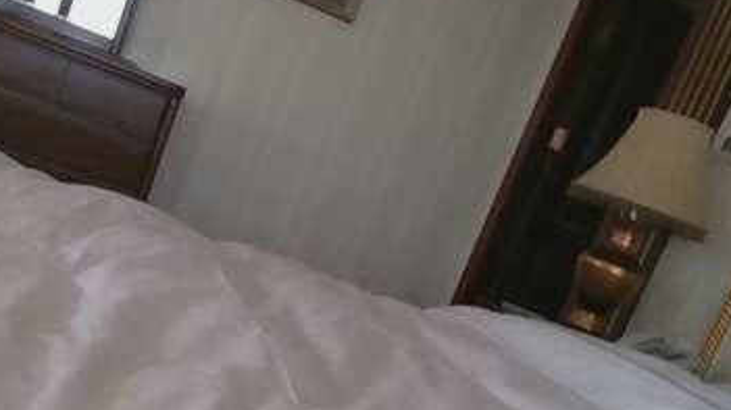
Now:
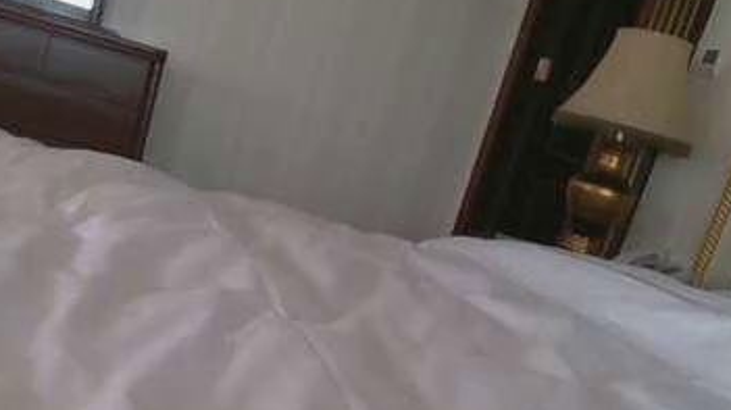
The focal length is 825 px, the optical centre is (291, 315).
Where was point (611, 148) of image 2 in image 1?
[623, 226]
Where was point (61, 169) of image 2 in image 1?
[67, 207]
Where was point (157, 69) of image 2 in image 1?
[173, 105]
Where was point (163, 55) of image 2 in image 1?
[181, 91]
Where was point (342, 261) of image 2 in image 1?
[353, 332]
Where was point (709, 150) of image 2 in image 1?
[723, 238]
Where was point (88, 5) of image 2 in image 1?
[110, 34]
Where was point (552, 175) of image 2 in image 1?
[561, 247]
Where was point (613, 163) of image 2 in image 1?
[625, 241]
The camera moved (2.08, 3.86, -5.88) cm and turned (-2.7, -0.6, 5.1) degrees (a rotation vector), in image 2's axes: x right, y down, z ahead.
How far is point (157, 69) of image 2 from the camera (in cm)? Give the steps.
In image 1: (173, 105)
Lens distortion: small
Without the rotation = (173, 105) rotated by (2.7, 0.6, -5.1) degrees = (160, 75)
Disparity in y = 75 - 69 = 6 px, too small to triangulate
Depth by eye ≈ 292.7 cm
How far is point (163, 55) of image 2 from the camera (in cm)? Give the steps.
In image 1: (181, 91)
Lens distortion: small
Without the rotation = (181, 91) rotated by (2.7, 0.6, -5.1) degrees = (167, 60)
Disparity in y = 60 - 55 = 5 px, too small to triangulate
Depth by eye ≈ 292.0 cm
